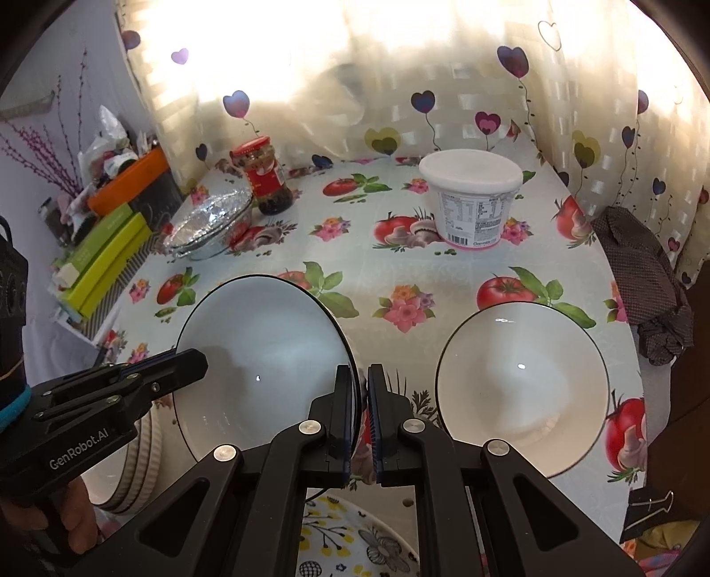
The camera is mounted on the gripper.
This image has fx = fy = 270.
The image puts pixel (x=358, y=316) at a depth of 0.27 metres.
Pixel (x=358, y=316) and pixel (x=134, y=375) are 0.21 metres apart.
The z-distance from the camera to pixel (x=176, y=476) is 0.19 metres.
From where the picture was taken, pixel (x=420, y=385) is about 0.21 metres away.
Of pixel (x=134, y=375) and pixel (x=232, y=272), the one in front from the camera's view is pixel (x=134, y=375).
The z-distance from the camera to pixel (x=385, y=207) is 0.39 metres.
